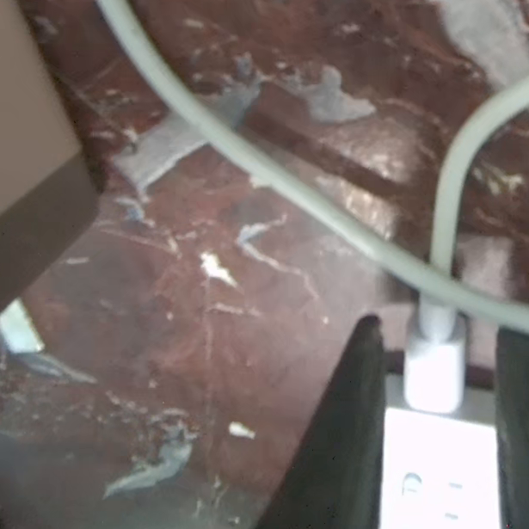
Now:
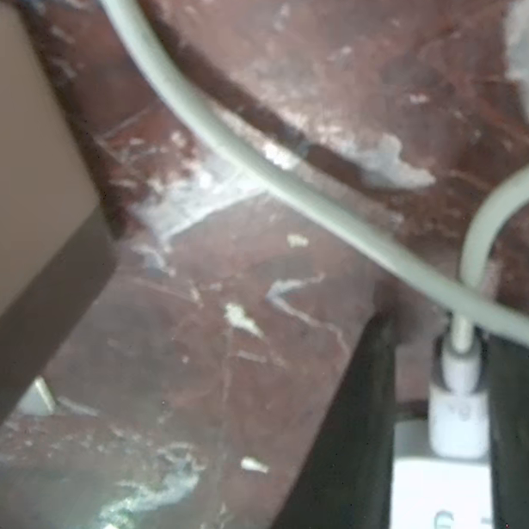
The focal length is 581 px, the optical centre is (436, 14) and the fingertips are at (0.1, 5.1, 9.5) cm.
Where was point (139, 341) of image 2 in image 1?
[128, 299]
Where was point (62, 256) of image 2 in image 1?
[39, 191]
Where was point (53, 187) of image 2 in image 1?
[33, 130]
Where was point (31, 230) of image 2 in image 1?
[11, 162]
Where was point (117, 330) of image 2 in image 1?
[107, 289]
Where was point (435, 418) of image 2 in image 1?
[409, 370]
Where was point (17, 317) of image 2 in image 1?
out of view
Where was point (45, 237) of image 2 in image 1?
[23, 171]
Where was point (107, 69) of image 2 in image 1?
[83, 23]
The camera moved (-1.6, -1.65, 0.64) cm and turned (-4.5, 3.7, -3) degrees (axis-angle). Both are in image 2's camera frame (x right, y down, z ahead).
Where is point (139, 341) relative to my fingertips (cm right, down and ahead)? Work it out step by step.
Match in image 1: (128, 299)
Lens distortion: small
Without the rotation = (128, 299) rotated by (4.5, -3.7, 3) degrees = (76, 237)
Shift in y = 237 − 341 = -104 px
Pixels from centre = 237 − 14 = 223 px
Depth = (focal length × move down − pixels from centre × move ahead) ÷ shift = (581 × (-1.65) − 223 × 0.64) ÷ (-104) = (-958.65 − 142.72) ÷ (-104) = -1101.37 ÷ (-104) = 10.6 cm
Right of the camera ≈ -5.4 cm
Down from the camera ≈ 5.6 cm
From the fingertips = (right, down, depth) − fingertips = (-5.4, 5.6, 10.6) − (0.1, 5.1, 9.5) = (-5.5, 0.5, 1.1) cm
If I closed now, would that point be between the fingertips? no
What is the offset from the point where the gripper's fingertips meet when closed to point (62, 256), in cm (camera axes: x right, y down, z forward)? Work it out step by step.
Match in image 1: (39, 191)
Lens distortion: small
Without the rotation = (39, 191) rotated by (4.5, -3.7, 3) degrees = (-18, 127)
Shift in y = 127 − 256 = -129 px
Pixels from centre = 127 − 14 = 113 px
Depth = (focal length × move down − pixels from centre × move ahead) ÷ shift = (581 × (-1.65) − 113 × 0.64) ÷ (-129) = (-958.65 − 72.32) ÷ (-129) = -1030.97 ÷ (-129) = 8.0 cm
Right of the camera ≈ -5.1 cm
Down from the camera ≈ 3.1 cm
From the fingertips = (right, down, depth) − fingertips = (-5.1, 3.1, 8.0) − (0.1, 5.1, 9.5) = (-5.2, -2.0, -1.5) cm
If I closed now, would that point be between the fingertips? no
